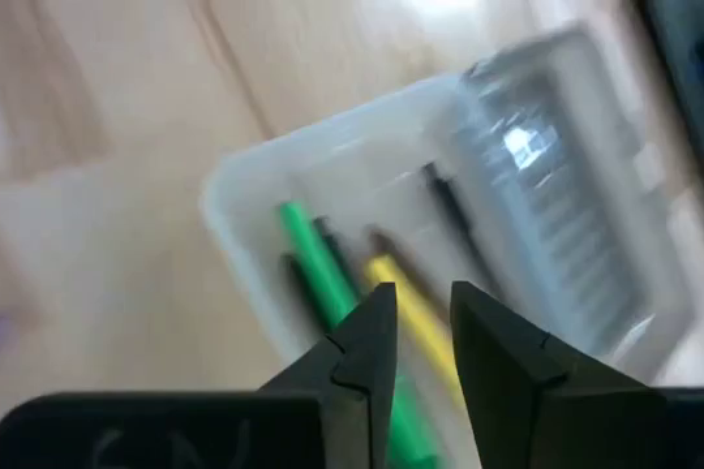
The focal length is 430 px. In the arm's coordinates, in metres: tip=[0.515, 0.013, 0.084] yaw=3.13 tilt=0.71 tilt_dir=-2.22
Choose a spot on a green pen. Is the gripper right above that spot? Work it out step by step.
Green pen: at (411, 444)
Spot straight below the gripper: (325, 311)
Error right in the picture ≈ 0.040 m
Error up in the picture ≈ -0.060 m
Picture right, in the arm's axes = (cos(yaw), sin(yaw)) = (cos(3.13), sin(3.13)) = (-1.000, 0.012)
Picture up, in the arm's axes = (-sin(yaw), cos(yaw)) = (-0.012, -1.000)
Move = error right * picture right + error up * picture up = 0.040 * (-1.000, 0.012) + (-0.060) * (-0.012, -1.000) = (-0.039, 0.060) m
Goal = tip + move = (0.515, 0.013) + (-0.039, 0.060) = (0.476, 0.073) m
Distance to move = sqrt((-0.039)^2 + 0.060^2) = 0.072 m
Lined up (within 0.02 m)? 0.072 >= 0.02, so no
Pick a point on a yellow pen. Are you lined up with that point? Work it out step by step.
Yellow pen: at (430, 334)
Spot straight below the gripper: (325, 311)
Error right in the picture ≈ 0.053 m
Error up in the picture ≈ -0.010 m
Picture right, in the arm's axes = (cos(yaw), sin(yaw)) = (cos(3.13), sin(3.13)) = (-1.000, 0.012)
Picture up, in the arm's axes = (-sin(yaw), cos(yaw)) = (-0.012, -1.000)
Move = error right * picture right + error up * picture up = 0.053 * (-1.000, 0.012) + (-0.010) * (-0.012, -1.000) = (-0.053, 0.011) m
Goal = tip + move = (0.515, 0.013) + (-0.053, 0.011) = (0.462, 0.024) m
Distance to move = sqrt((-0.053)^2 + 0.011^2) = 0.054 m
Lined up (within 0.02 m)? 0.054 >= 0.02, so no
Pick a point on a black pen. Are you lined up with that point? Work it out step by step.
Black pen: at (442, 189)
Spot straight below the gripper: (325, 311)
Error right in the picture ≈ 0.065 m
Error up in the picture ≈ 0.066 m
Picture right, in the arm's axes = (cos(yaw), sin(yaw)) = (cos(3.13), sin(3.13)) = (-1.000, 0.012)
Picture up, in the arm's axes = (-sin(yaw), cos(yaw)) = (-0.012, -1.000)
Move = error right * picture right + error up * picture up = 0.065 * (-1.000, 0.012) + 0.066 * (-0.012, -1.000) = (-0.066, -0.065) m
Goal = tip + move = (0.515, 0.013) + (-0.066, -0.065) = (0.449, -0.052) m
Distance to move = sqrt((-0.066)^2 + (-0.065)^2) = 0.093 m
Lined up (within 0.02 m)? 0.093 >= 0.02, so no
